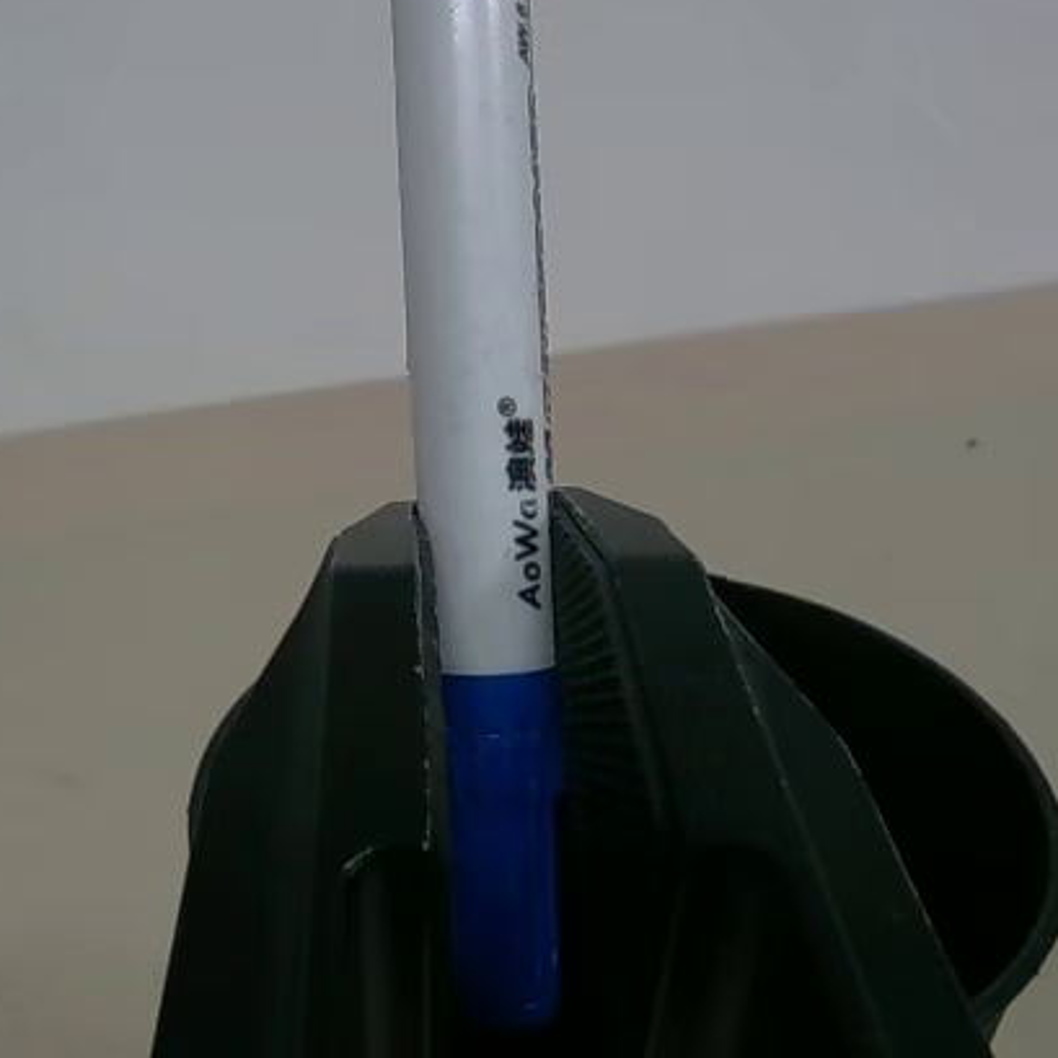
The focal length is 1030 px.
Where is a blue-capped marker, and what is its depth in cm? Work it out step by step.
Position in the image: (466, 140)
Endpoints: (413, 423), (548, 417)
Size in the image = sqrt((548 - 413)^2 + (423 - 417)^2) = 135 px
Real size: about 1.2 cm
Distance = focal length * real size / size in the image = 1030 * 1.2 / 135 = 9.2 cm
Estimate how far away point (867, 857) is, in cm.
6.0
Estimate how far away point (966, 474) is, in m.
0.445
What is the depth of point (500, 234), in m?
0.089
